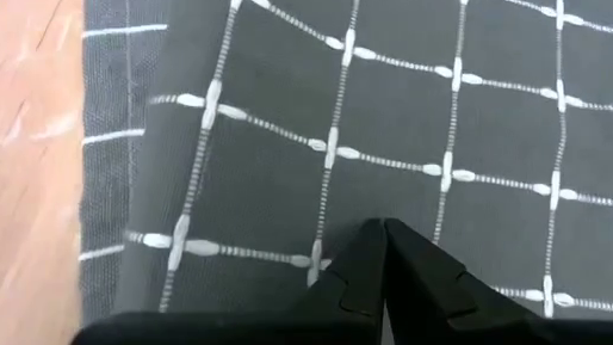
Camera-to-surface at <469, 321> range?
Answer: 54mm
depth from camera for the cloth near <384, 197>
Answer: 108mm
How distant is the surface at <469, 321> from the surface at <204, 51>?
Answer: 86mm
